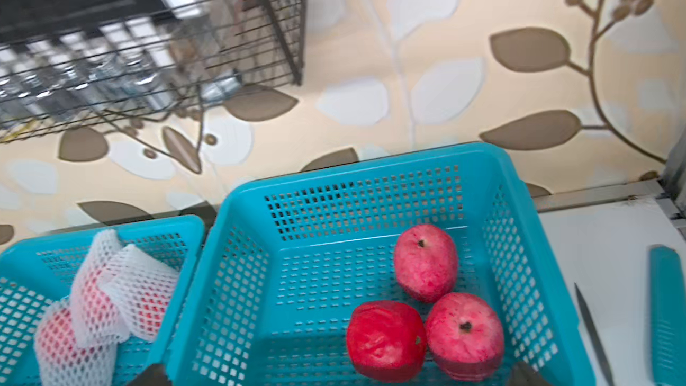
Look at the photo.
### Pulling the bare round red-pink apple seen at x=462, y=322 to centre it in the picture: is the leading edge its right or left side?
left

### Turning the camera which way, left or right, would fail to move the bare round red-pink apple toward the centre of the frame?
left

